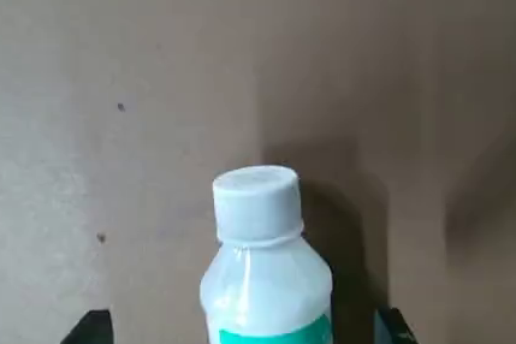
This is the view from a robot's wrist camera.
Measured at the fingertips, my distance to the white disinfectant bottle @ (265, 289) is 0.015 meters.
